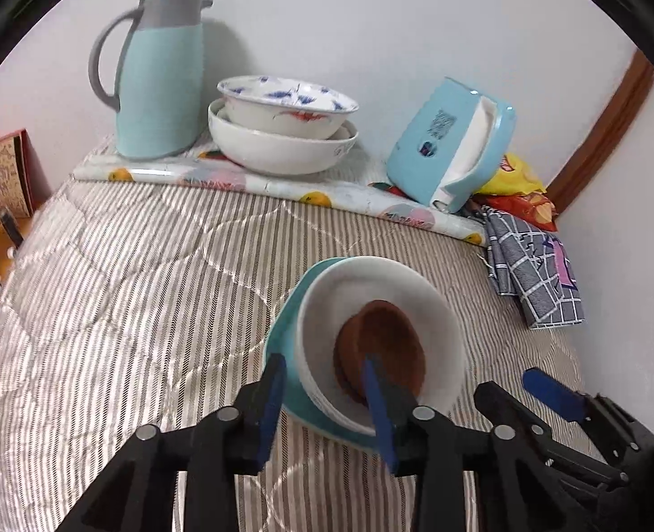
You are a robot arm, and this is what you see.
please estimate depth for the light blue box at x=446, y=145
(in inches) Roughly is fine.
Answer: 13 inches
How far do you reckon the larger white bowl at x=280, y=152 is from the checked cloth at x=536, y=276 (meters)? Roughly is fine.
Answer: 0.37 meters
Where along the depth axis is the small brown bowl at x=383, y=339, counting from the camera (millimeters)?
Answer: 173 millimeters
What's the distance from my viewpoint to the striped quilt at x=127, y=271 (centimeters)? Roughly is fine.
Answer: 21 centimeters
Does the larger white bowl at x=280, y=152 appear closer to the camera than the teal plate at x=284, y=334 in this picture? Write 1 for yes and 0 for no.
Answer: 0
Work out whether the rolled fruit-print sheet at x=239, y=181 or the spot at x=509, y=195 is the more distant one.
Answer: The spot at x=509, y=195
